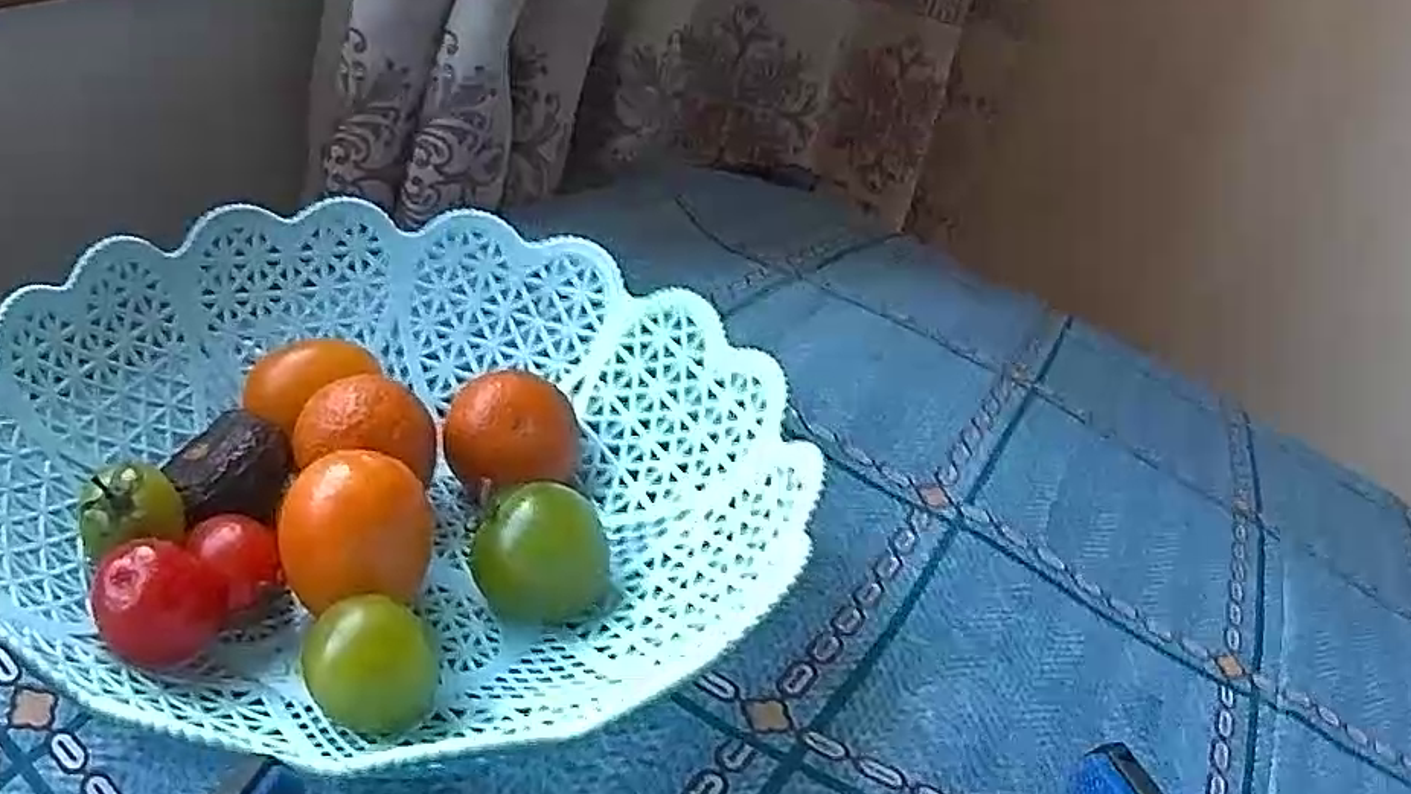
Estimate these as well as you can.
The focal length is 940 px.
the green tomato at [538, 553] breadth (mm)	33
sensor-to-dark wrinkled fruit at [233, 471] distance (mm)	215
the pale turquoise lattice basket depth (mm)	231
